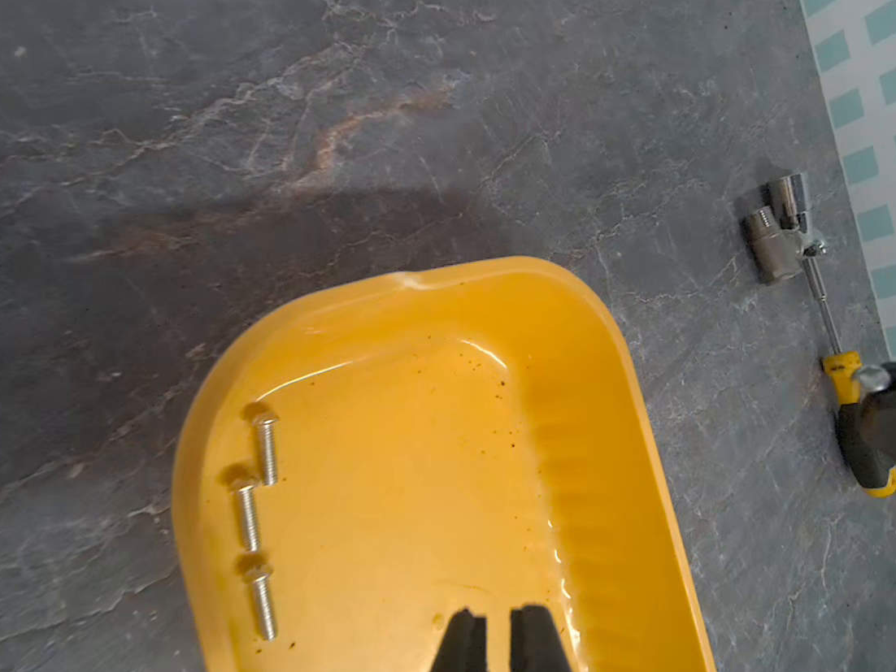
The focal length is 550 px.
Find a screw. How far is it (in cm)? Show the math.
Position in the image: (258, 575)
Edges: (257, 567), (264, 639)
Apparent size = sqrt((264 - 257)^2 + (639 - 567)^2) = 72 px
True size ≈ 2.4 cm
Depth = focal length * true size / apparent size = 550 * 2.4 / 72 = 18.3 cm
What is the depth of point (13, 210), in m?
0.170
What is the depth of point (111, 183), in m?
0.186
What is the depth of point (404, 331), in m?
0.232
